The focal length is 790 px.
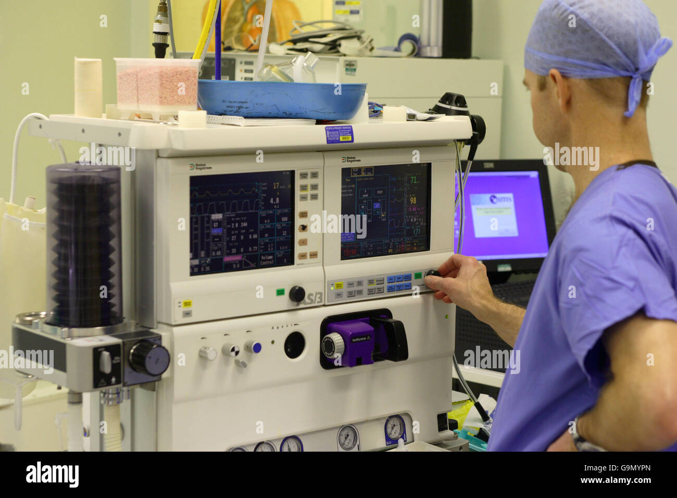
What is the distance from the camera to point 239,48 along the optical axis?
283 cm

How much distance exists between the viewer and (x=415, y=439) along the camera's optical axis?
146cm

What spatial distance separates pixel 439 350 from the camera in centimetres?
149

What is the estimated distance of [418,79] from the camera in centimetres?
295

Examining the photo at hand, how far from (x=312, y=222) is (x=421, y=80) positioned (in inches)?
70.3

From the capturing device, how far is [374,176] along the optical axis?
1.37 m

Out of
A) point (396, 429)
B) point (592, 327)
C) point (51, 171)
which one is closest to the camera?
point (592, 327)

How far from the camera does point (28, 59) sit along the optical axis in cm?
252

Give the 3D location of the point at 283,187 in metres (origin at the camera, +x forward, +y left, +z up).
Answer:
(1.27, 0.09, 0.10)

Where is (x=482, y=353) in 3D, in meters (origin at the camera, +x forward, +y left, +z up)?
(2.37, -0.43, -0.31)

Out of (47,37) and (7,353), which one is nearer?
(7,353)

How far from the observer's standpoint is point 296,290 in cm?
128

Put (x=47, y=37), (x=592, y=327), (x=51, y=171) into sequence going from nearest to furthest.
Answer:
(x=592, y=327) < (x=51, y=171) < (x=47, y=37)

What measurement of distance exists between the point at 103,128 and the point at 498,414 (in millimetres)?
747

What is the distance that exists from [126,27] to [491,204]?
1462mm

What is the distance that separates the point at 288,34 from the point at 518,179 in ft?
3.44

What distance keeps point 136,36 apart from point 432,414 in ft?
6.09

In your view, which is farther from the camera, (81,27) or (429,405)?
(81,27)

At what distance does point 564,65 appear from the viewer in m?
1.12

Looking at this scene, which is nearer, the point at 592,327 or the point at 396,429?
the point at 592,327

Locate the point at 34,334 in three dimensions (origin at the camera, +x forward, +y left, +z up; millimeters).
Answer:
(1174, 451, -126)

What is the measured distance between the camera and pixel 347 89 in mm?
1293
